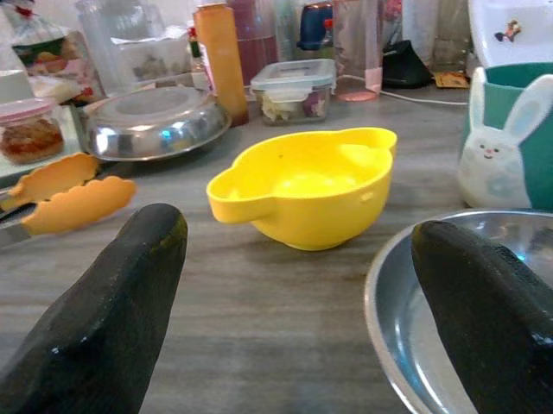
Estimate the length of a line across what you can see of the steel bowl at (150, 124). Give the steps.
Actual size ≈ 16.7 cm
Endpoints: (85, 135), (227, 113)
Apparent size = √((227 - 85)² + (135 - 113)²) = 144 px
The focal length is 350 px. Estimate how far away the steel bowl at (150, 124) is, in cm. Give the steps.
Depth = focal length × actual size / apparent size = 350 × 16.7 / 144 = 40.6 cm
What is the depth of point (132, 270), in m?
0.07
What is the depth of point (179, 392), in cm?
16.3
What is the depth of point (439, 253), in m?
0.09
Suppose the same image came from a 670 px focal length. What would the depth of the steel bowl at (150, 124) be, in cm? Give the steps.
Depth = focal length × actual size / apparent size = 670 × 16.7 / 144 = 77.7 cm
